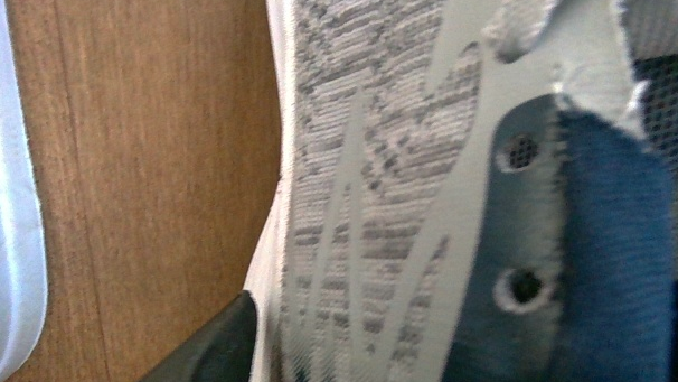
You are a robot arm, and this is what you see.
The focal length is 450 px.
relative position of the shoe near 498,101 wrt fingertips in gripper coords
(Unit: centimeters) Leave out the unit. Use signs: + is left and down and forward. (-0.7, -5.5, -2.6)
